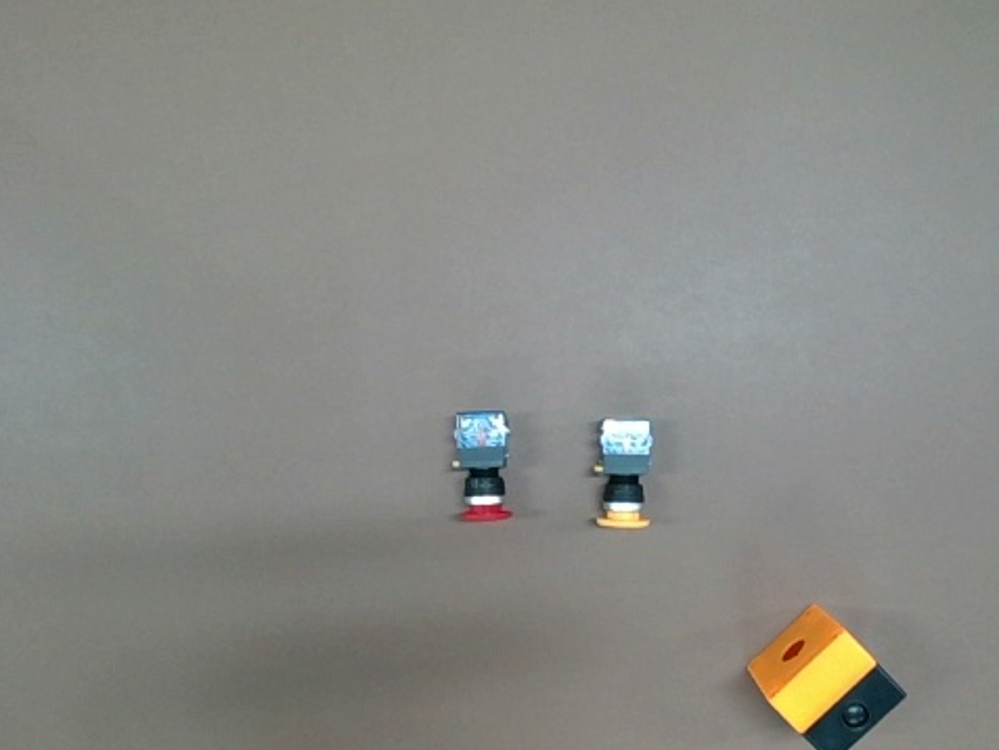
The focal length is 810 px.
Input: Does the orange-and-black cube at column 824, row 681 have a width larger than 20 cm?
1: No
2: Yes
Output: 1
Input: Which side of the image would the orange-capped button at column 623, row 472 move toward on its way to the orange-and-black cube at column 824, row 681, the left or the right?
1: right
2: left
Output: 1
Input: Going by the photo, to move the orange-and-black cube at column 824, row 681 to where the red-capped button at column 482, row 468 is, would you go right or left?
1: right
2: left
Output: 2
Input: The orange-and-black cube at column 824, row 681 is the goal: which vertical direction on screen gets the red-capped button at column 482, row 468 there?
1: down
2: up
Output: 1
